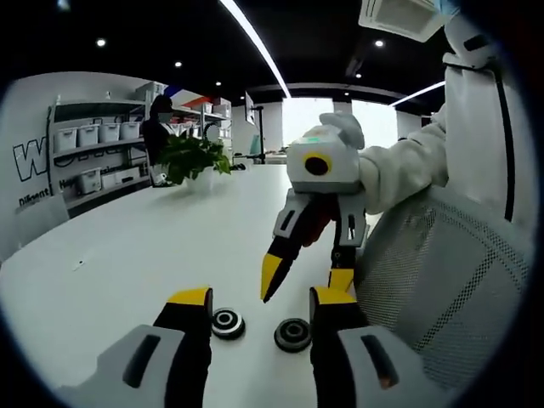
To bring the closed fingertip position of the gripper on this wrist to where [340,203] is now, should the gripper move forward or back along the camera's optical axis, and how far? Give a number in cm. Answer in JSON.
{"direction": "forward", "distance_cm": 5.8}

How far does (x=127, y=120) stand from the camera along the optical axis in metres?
1.896

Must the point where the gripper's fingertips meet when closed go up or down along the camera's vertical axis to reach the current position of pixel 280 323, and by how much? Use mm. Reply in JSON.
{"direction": "down", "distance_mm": 75}

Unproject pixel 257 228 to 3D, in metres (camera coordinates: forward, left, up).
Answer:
(0.460, 0.026, -0.053)

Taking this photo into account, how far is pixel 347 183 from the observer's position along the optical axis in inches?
6.34

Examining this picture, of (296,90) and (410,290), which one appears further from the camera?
(296,90)

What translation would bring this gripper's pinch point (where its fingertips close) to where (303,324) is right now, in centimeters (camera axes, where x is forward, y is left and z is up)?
(5.6, -3.8, -7.5)

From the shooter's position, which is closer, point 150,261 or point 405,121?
point 150,261

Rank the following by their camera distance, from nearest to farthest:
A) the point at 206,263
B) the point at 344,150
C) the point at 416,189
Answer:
the point at 344,150 < the point at 416,189 < the point at 206,263

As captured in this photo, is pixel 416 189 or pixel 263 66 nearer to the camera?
pixel 416 189

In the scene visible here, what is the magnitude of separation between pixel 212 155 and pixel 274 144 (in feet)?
15.926

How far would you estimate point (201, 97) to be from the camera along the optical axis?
3.652 m

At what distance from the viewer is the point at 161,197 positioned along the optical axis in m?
0.786

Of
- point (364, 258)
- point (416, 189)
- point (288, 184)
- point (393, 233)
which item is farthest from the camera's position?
point (288, 184)

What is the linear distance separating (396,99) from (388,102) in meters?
0.327

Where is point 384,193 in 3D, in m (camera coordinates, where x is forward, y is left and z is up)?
(0.231, -0.177, 0.022)

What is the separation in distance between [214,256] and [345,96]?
602.4cm

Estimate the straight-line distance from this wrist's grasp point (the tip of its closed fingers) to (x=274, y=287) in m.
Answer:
0.057

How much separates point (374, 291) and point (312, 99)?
5817 millimetres

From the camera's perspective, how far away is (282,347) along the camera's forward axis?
0.151 meters

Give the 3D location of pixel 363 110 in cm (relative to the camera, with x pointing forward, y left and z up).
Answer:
(447.8, -301.5, 308.2)

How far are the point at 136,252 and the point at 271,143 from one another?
5.393 metres

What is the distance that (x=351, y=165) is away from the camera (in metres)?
0.150

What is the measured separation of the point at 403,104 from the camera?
12.677 feet

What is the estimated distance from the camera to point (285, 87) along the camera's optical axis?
13.093 feet

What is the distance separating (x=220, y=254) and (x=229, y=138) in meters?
4.637

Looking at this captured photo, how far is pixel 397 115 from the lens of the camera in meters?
4.180
